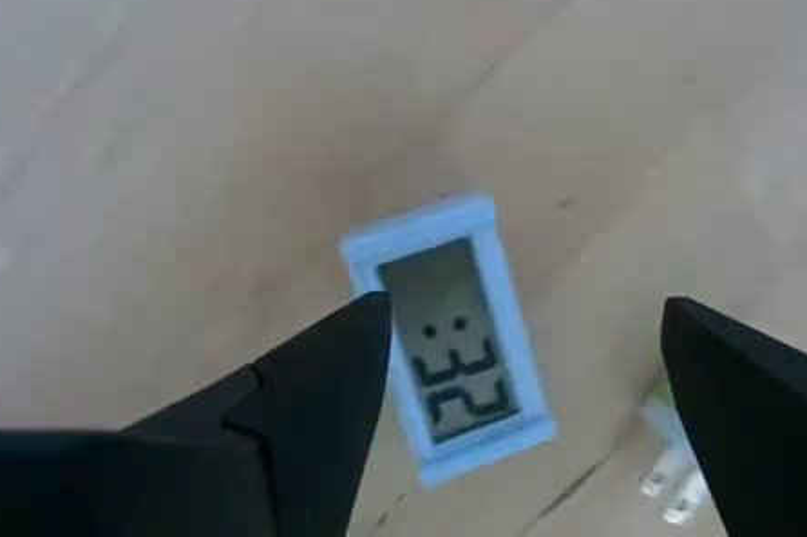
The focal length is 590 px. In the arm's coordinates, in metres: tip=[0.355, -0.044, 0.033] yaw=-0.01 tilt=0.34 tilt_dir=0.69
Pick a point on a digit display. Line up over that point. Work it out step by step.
Digit display: at (442, 319)
Where the gripper would land: (479, 282)
Gap right in the image ≈ -0.009 m
Gap up in the image ≈ -0.009 m
Image right, in the arm's axes = (cos(yaw), sin(yaw)) = (cos(-0.01), sin(-0.01)) = (1.000, -0.010)
Image up, in the arm's axes = (-sin(yaw), cos(yaw)) = (0.010, 1.000)
Move = gap right × image right + gap up × image up = -0.009 × (1.000, -0.010) + (-0.009) × (0.010, 1.000) = (-0.009, -0.009) m
New position = tip + move = (0.355, -0.044) + (-0.009, -0.009) = (0.346, -0.053) m
Distance to move = √((-0.009)² + (-0.009)²) = 0.013 m
Lined up already (within 0.02 m)? 0.013 < 0.02, so yes
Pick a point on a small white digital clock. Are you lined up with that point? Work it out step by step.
Small white digital clock: at (426, 255)
Where the gripper would land: (479, 282)
Gap right in the image ≈ -0.012 m
Gap up in the image ≈ 0.006 m
Image right, in the arm's axes = (cos(yaw), sin(yaw)) = (cos(-0.01), sin(-0.01)) = (1.000, -0.010)
Image up, in the arm's axes = (-sin(yaw), cos(yaw)) = (0.010, 1.000)
Move = gap right × image right + gap up × image up = -0.012 × (1.000, -0.010) + 0.006 × (0.010, 1.000) = (-0.012, 0.006) m
New position = tip + move = (0.355, -0.044) + (-0.012, 0.006) = (0.343, -0.038) m
Distance to move = √((-0.012)² + 0.006²) = 0.013 m
Lined up (within 0.02 m)? 0.013 < 0.02, so yes
